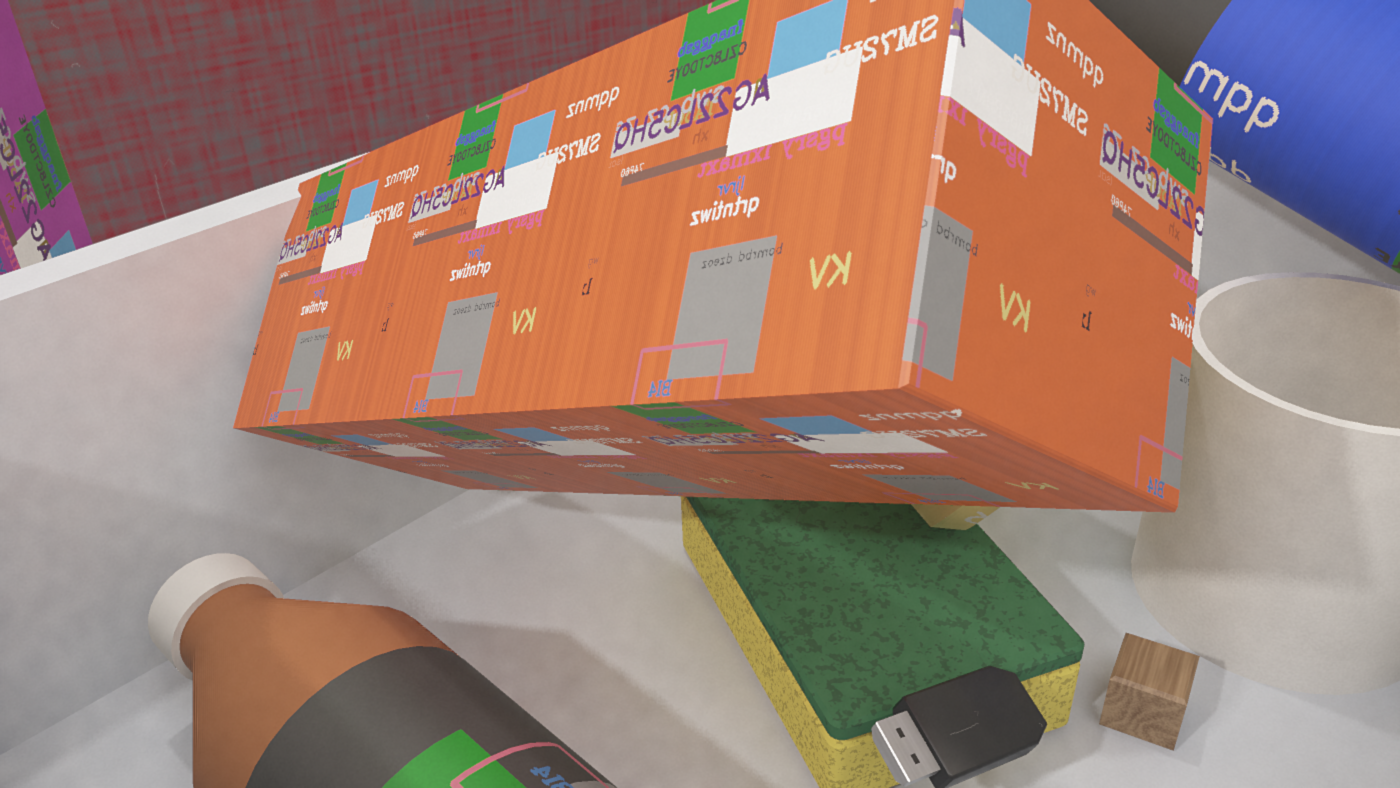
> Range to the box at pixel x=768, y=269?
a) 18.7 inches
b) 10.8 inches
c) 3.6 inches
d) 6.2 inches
d)
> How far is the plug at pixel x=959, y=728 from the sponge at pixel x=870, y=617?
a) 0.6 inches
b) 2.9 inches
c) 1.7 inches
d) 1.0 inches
c)
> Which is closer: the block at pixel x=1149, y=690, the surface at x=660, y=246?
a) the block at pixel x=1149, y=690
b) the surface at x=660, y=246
b)
